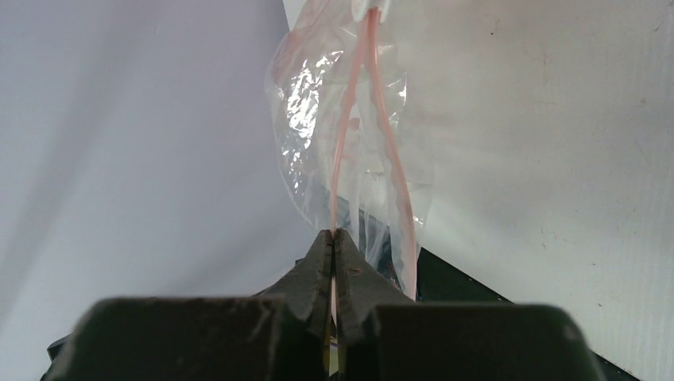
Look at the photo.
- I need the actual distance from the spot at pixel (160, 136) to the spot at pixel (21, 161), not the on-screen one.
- Estimated: 0.226 meters.
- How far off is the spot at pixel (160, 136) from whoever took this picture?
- Approximately 0.663 meters.
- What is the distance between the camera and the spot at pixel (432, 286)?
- About 0.423 meters.
